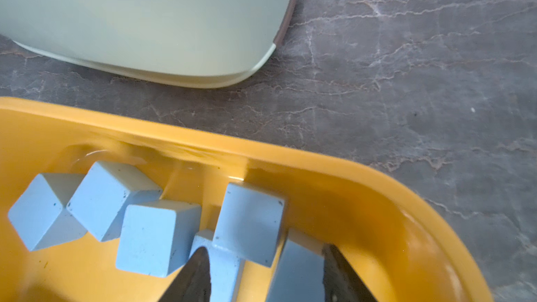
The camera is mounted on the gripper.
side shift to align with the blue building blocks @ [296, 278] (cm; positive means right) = 1.3
